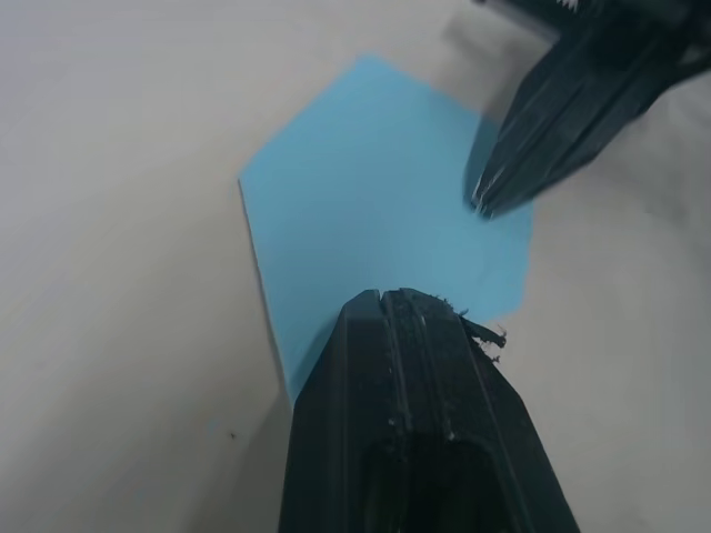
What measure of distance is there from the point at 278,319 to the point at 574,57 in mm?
107

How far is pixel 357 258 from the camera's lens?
0.107 metres

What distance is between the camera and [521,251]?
0.403 feet

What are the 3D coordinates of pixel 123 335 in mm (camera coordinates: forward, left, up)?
(91, 49, -15)

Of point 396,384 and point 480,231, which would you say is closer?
point 396,384

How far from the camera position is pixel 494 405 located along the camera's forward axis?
6.1 cm

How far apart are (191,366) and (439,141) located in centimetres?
9.2

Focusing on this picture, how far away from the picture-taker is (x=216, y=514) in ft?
0.259

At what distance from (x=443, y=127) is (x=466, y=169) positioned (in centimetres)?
1.7

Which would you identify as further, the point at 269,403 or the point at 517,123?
the point at 517,123

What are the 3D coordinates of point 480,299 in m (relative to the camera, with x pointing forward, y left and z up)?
(0.109, -0.031, -0.008)

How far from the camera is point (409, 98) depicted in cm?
13.8

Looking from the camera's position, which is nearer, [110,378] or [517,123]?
[110,378]

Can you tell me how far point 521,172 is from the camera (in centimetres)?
12.1

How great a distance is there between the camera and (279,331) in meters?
0.095

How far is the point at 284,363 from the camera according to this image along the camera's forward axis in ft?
0.303

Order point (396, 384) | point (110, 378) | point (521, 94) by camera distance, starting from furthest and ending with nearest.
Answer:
point (521, 94), point (110, 378), point (396, 384)

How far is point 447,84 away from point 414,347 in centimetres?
11.2

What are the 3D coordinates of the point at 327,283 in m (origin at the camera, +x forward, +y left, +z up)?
(0.102, 0.007, -0.004)

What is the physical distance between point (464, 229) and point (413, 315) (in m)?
0.053

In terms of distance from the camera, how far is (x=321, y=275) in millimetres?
103

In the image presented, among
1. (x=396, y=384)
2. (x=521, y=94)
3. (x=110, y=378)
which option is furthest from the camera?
(x=521, y=94)

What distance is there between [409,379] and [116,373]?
0.205 feet
